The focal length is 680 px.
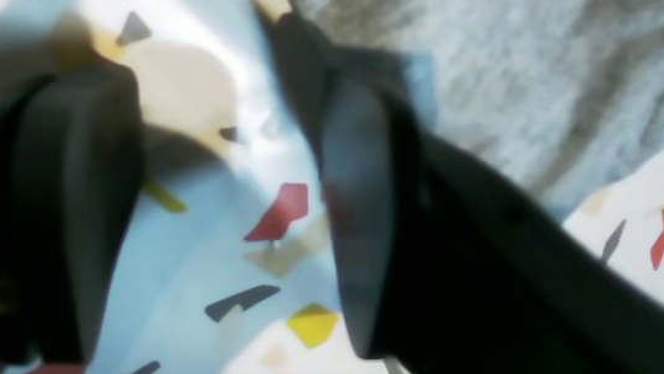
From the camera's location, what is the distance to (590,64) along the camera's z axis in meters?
0.173

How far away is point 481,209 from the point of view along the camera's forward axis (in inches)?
3.26

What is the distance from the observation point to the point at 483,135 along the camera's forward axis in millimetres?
165

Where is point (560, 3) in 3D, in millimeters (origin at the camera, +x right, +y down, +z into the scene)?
(50, -41, 159)

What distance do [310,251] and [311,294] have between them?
0.013m

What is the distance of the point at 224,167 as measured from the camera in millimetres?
136

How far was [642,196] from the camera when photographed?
0.716 ft

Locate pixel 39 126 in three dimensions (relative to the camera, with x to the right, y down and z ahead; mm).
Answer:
(-35, -7, 77)

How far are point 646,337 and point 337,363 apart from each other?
0.406 feet

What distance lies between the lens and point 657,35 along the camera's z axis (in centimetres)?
18.0

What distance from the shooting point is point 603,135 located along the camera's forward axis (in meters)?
0.188

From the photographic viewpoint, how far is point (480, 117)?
0.529ft

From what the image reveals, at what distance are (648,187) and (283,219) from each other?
0.123 meters

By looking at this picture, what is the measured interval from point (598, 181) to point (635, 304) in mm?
138

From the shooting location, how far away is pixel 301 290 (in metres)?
0.163

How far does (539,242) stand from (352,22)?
69 mm

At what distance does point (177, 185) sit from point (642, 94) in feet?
0.406

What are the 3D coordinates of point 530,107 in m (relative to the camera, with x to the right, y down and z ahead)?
(0.045, -0.019, 0.168)
